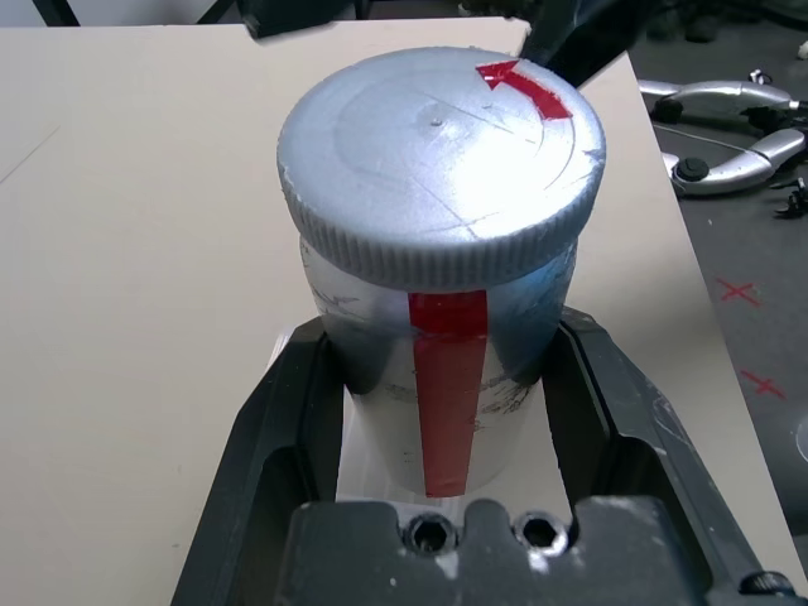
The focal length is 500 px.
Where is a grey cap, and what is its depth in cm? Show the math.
Pixel: (442, 169)
Endpoints: (279, 169), (602, 169)
Apparent span = 602 - 279 = 323 px
True span ~ 4.6 cm
Distance from the camera = focal length * true span / apparent span = 500 * 4.6 / 323 = 7.1 cm
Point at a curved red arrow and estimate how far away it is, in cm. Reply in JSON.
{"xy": [548, 104], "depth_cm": 7.6}
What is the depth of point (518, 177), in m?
0.07
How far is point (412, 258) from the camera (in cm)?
6.4
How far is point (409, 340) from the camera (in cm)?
8.0
